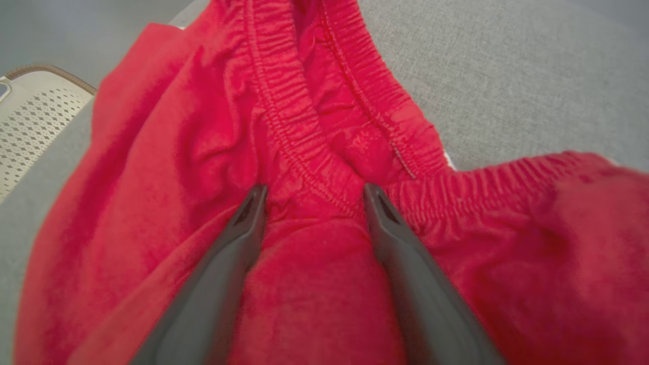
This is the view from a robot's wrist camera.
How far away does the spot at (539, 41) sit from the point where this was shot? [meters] around 0.123 m
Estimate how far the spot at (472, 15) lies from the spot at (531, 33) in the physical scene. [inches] around 1.2 in
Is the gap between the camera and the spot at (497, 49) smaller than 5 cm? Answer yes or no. no
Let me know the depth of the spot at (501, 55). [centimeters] around 11.9 cm
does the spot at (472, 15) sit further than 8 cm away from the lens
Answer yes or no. yes
